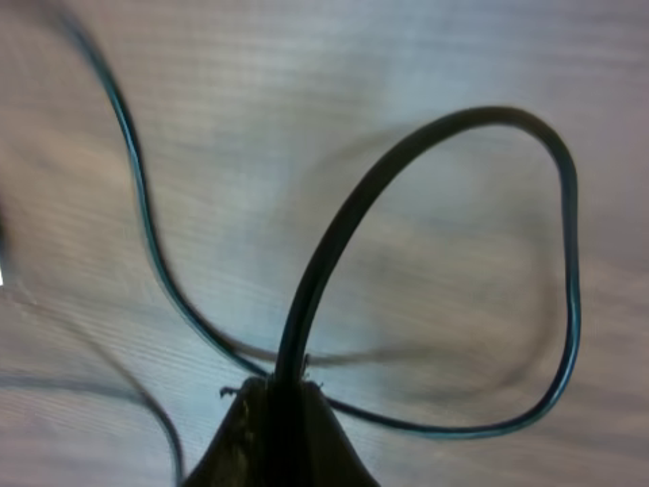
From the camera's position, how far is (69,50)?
0.628 feet

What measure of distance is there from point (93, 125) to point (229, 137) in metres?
0.066

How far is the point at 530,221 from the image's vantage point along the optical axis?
206 mm

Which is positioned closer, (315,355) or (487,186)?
(487,186)

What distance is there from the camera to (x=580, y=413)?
0.750ft

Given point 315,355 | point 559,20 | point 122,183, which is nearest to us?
point 559,20

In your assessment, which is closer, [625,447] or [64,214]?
[64,214]

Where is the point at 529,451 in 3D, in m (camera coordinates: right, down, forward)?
(0.106, 0.108, 0.235)

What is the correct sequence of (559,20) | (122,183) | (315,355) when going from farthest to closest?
1. (315,355)
2. (122,183)
3. (559,20)

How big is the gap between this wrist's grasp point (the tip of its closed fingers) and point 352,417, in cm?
15.1

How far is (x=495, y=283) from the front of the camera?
0.213 m

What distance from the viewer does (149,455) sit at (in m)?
0.243

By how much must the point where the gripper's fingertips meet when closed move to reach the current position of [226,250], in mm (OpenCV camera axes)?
(-41, -31, 118)

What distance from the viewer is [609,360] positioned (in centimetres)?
22.1

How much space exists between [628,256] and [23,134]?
0.290 m

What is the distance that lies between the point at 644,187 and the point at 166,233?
21.9cm

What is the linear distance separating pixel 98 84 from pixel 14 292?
0.394ft

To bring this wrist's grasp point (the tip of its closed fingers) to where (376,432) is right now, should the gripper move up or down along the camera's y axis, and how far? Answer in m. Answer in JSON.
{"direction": "down", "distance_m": 0.066}

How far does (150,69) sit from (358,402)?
0.192 metres

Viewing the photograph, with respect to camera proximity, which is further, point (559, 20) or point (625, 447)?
point (625, 447)

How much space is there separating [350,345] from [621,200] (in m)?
0.139

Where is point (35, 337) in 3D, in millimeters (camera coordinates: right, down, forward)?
(-158, 51, 227)

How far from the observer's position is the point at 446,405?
0.230 meters

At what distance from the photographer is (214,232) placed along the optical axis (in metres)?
0.210

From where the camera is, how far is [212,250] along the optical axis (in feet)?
0.699

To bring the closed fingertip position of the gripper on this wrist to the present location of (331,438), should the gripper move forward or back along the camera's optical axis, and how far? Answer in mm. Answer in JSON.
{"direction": "back", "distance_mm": 28}

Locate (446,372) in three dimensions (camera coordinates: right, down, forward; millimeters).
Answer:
(61, 65, 225)
